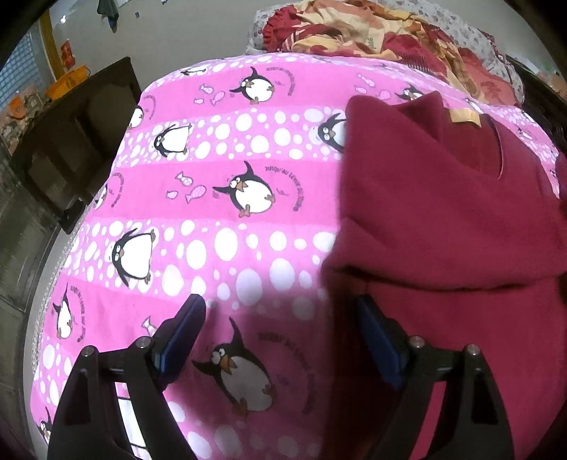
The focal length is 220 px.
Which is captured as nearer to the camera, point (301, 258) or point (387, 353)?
point (387, 353)

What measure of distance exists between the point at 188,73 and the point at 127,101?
5.031 ft

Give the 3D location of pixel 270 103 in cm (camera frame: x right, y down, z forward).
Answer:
(-1.1, -14.6, 20.4)

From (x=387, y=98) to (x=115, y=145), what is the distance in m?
2.158

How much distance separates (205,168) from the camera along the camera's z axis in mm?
194

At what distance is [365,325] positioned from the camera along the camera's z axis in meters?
0.099

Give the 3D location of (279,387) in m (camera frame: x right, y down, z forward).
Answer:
(-0.001, 0.087, 0.104)

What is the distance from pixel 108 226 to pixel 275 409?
0.699ft

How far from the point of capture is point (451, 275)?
11.1cm

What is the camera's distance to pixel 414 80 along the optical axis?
20.2cm

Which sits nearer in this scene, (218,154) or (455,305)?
(455,305)

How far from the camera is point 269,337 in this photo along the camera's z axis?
0.122 meters

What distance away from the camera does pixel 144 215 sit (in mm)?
171

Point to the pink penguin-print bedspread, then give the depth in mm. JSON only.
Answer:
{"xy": [227, 177], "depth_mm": 187}

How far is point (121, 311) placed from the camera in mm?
131

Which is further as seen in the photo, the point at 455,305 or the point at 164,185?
the point at 164,185

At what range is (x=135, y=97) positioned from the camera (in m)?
1.078

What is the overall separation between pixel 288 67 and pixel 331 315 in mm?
257
